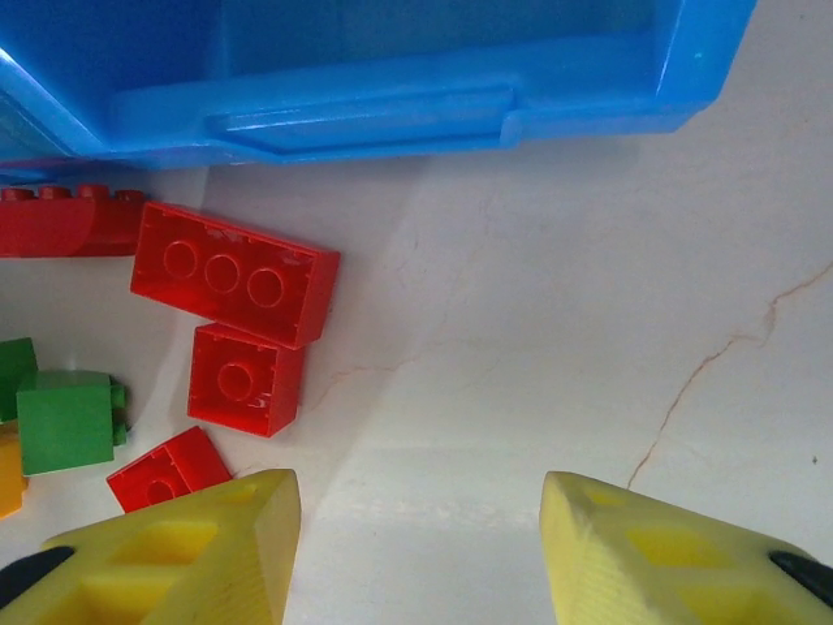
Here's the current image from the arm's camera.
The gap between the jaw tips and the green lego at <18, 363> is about 8.0 inches.
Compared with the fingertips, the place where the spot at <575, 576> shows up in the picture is lower.
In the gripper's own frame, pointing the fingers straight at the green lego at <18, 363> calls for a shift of 6.6 inches left and 1.6 inches down.
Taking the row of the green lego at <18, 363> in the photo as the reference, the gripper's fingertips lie below it.
